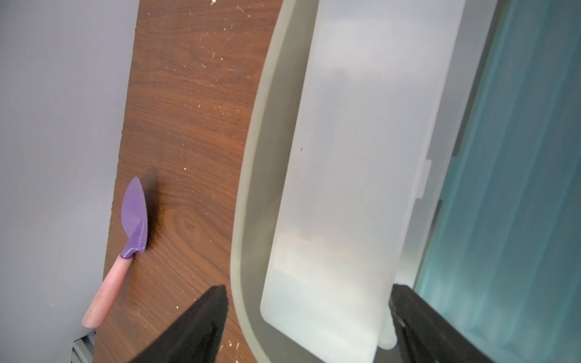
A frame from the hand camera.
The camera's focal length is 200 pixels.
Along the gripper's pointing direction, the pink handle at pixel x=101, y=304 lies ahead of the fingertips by 12 cm.
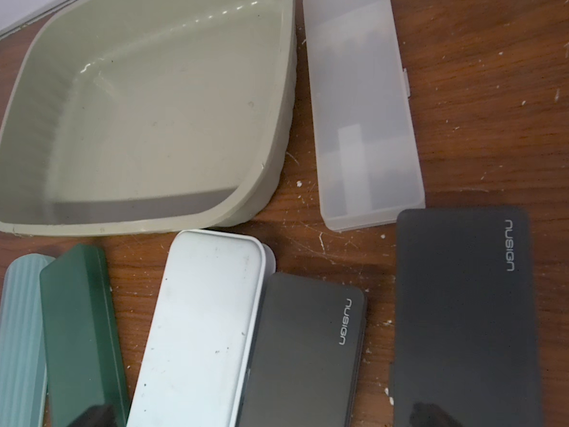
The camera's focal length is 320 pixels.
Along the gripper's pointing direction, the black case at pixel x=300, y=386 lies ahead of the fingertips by 8 cm.
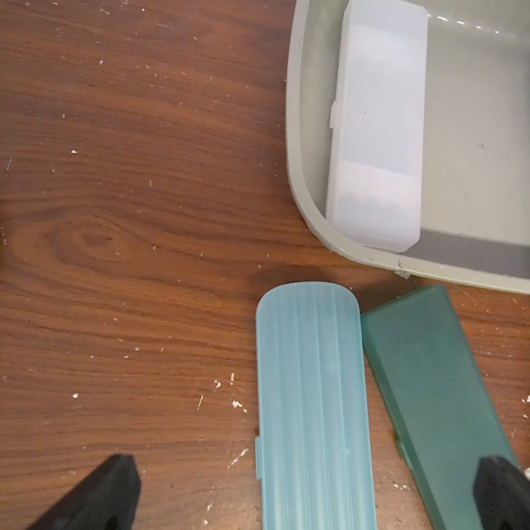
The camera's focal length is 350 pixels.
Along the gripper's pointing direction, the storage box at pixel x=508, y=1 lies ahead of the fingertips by 32 cm.
